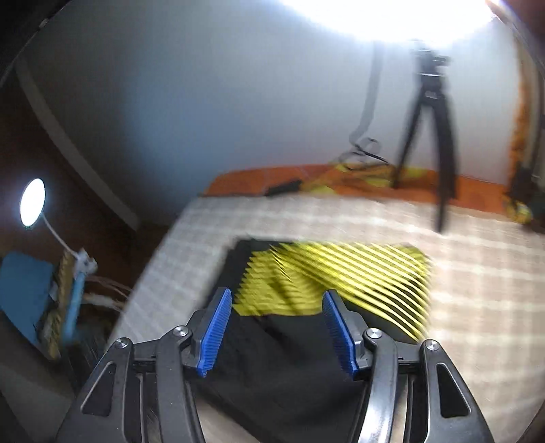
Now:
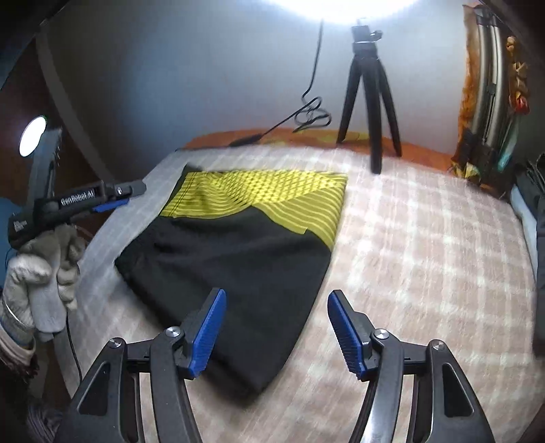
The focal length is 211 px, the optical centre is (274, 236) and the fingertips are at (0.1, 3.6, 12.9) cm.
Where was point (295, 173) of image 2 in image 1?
[371, 248]
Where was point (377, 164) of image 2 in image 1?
[442, 223]
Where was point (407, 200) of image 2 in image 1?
[475, 266]
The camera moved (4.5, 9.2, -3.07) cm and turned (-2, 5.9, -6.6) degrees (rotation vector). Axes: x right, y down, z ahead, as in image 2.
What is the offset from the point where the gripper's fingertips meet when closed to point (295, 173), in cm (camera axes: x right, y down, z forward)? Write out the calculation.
Match in image 1: (371, 248)
Lens distortion: small
With the camera's turn undone = (371, 248) rotated by (2, -5.9, 6.6) degrees = (344, 250)
Parallax in y = 250 - 173 = 77 px
Pixels from centre = 250 - 236 = 14 px
Depth = (focal length × move down - pixels from centre × move ahead) / parallax = (211 × 9.2 - 14 × (-3.07)) / 77 = (1941.2 - (-42.98)) / 77 = 1984.18 / 77 = 25.8 cm
Right of the camera ≈ 2.7 cm
Down from the camera ≈ -8.0 cm
Offset = (right, down, depth) - fingertips = (2.7, -8.0, 25.8) - (0.1, 3.6, 12.9) = (2.6, -11.6, 12.9) cm
Between the fingers? no
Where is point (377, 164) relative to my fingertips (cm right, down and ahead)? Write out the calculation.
Match in image 1: (442, 223)
Lens distortion: too large to triangulate
Estimated depth ≈ 23.8 cm
Right of the camera ≈ 13.4 cm
Down from the camera ≈ -9.3 cm
Offset = (right, down, depth) - fingertips = (13.4, -9.3, 23.8) - (0.1, 3.6, 12.9) = (13.3, -12.9, 10.9) cm
Between the fingers? no
